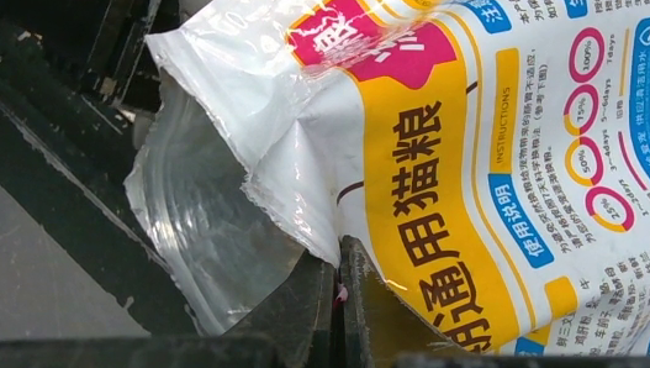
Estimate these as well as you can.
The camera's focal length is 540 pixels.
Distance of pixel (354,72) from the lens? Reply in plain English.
Seen from the camera, pixel (354,72) lies at a depth of 141 millimeters.
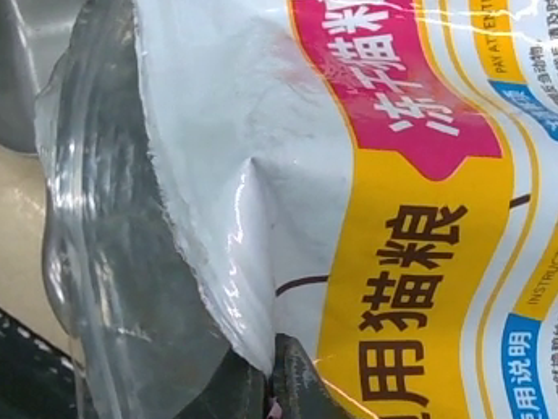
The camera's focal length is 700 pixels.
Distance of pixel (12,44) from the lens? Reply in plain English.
Seen from the camera, pixel (12,44) lies at a depth of 403 millimeters.
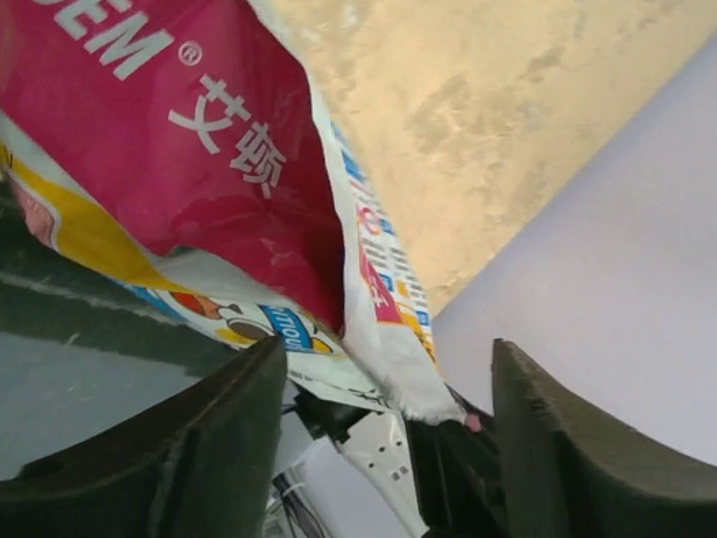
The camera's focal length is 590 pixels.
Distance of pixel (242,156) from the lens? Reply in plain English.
Seen from the camera, pixel (242,156) lies at a depth of 232 millimeters.
